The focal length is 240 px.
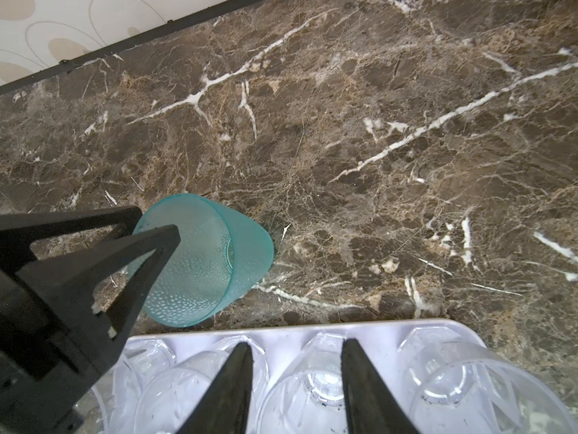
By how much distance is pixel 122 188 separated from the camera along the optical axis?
0.320 meters

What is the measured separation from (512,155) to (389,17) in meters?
0.181

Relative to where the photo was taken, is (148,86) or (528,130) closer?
(528,130)

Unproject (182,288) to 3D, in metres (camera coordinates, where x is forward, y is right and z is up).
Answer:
(0.158, -0.068, -0.042)

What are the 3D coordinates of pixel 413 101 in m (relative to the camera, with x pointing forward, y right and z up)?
(0.241, 0.127, 0.109)

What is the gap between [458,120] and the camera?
0.229m

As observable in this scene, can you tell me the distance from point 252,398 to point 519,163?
32.4 centimetres

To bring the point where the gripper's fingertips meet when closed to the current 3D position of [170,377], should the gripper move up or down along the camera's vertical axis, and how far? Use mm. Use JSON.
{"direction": "down", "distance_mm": 60}

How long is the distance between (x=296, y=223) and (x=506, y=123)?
0.219 metres

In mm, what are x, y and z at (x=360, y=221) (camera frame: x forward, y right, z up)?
(243, 73, -4)

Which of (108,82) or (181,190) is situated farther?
(108,82)

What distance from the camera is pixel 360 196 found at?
245mm

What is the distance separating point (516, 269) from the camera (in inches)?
8.13

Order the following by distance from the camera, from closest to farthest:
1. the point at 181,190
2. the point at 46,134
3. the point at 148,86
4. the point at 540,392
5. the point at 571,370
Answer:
1. the point at 540,392
2. the point at 571,370
3. the point at 181,190
4. the point at 148,86
5. the point at 46,134

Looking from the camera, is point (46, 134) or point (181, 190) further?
point (46, 134)

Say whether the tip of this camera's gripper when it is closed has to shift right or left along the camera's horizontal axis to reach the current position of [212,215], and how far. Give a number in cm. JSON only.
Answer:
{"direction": "left", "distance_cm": 5.1}

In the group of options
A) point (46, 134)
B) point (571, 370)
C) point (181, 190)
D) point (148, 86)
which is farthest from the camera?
point (46, 134)

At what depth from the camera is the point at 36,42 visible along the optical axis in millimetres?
366

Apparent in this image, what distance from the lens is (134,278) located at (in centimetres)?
15.4

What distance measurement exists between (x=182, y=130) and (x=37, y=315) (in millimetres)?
248

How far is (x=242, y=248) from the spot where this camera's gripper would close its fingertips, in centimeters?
8.1

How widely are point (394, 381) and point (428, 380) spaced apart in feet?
0.318

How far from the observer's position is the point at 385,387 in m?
0.069

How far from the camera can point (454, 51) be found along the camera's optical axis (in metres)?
0.236

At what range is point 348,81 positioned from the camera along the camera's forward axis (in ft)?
0.852

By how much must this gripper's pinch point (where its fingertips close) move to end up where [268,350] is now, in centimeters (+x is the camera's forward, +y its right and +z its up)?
(15.6, -2.2, -7.8)

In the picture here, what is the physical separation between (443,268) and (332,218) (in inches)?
4.38
